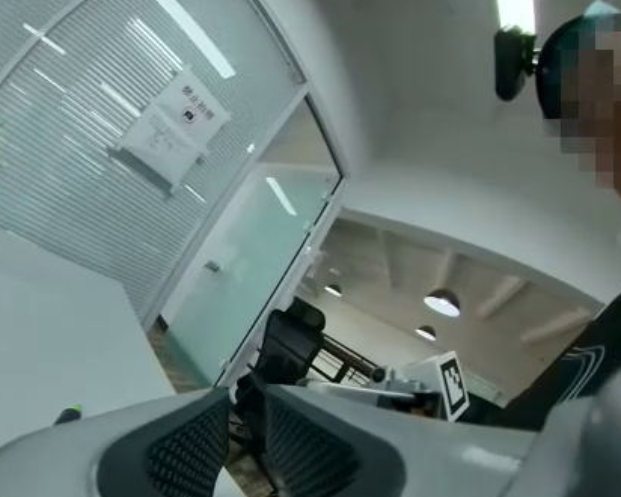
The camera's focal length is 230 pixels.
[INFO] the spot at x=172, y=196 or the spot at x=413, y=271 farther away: The spot at x=413, y=271.
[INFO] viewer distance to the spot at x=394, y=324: 6.41 m.
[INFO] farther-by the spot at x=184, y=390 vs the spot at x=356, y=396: 1.27 m.
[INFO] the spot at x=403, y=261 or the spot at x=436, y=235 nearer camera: The spot at x=436, y=235.
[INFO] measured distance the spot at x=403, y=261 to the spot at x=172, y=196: 5.57 m.
